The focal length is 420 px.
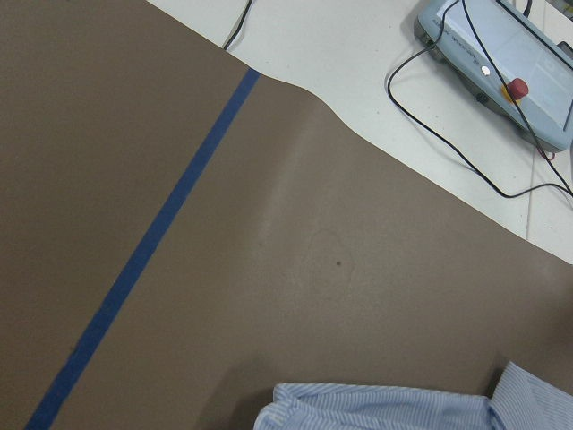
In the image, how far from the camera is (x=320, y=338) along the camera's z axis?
0.894ft

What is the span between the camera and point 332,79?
513 millimetres

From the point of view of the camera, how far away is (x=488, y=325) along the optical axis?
0.333m

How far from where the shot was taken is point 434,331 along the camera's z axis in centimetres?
31.0

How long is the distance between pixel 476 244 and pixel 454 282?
0.048 metres

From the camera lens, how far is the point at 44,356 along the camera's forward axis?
0.683 ft

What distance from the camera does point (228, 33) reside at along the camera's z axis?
472mm

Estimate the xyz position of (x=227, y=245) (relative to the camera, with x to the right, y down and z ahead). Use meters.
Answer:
(-0.038, 0.018, 0.269)

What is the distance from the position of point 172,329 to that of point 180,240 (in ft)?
0.176

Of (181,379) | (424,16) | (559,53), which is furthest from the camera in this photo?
(559,53)

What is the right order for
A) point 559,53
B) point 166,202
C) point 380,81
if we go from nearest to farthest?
point 166,202 → point 380,81 → point 559,53

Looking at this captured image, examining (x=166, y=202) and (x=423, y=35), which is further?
(x=423, y=35)

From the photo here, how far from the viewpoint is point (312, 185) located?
31.3 centimetres

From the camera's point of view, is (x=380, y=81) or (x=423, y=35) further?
(x=423, y=35)

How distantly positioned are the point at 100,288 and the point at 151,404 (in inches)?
2.67

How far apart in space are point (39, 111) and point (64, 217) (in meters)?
0.070

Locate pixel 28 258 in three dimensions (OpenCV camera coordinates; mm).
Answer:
(-138, 22, 221)

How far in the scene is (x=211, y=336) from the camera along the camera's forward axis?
0.803 ft

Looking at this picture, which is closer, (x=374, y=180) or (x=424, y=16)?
(x=374, y=180)

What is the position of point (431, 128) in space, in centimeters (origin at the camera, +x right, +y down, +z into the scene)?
(19.1, -11.8, 55.3)

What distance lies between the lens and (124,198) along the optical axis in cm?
25.3

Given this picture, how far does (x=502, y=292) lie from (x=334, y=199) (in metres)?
0.169

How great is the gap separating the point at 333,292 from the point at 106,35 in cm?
23.8
